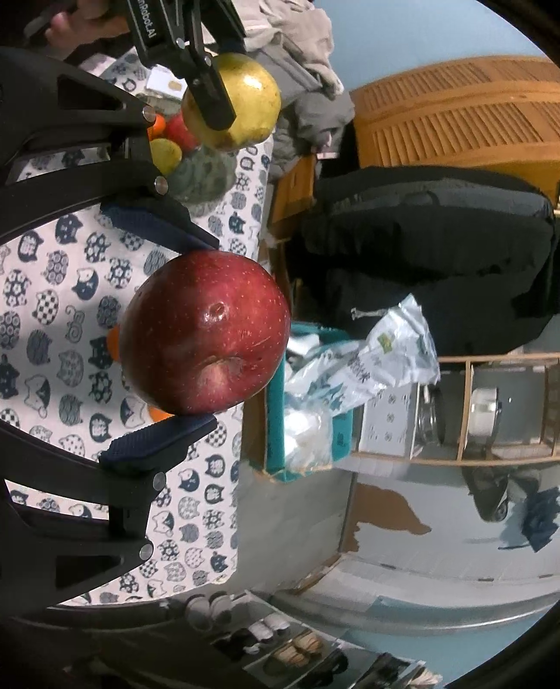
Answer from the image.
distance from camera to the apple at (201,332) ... 8.8 cm
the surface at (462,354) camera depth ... 65.8 cm
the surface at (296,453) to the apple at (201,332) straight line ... 52.8 cm
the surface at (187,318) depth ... 8.7 cm
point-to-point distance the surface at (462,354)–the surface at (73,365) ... 89.2 cm
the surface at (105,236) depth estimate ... 26.0 cm
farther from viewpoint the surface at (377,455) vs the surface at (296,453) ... the surface at (377,455)
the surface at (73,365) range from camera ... 24.7 cm
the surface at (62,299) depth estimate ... 23.5 cm
